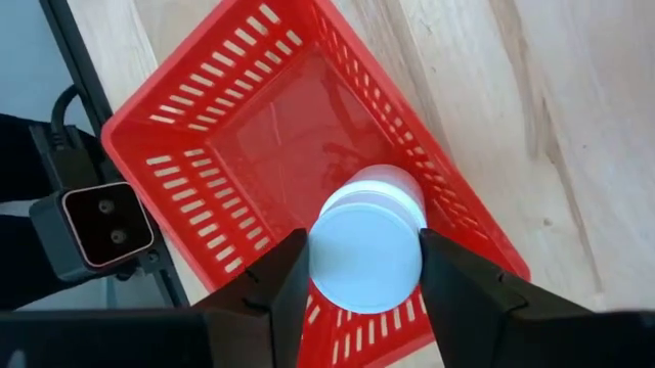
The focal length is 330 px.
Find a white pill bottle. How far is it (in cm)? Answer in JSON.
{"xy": [365, 255], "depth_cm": 10.0}
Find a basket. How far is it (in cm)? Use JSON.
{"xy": [256, 122], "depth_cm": 18.8}
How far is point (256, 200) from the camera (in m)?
0.194
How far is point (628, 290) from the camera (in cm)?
16.1
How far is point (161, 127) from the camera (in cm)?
16.3
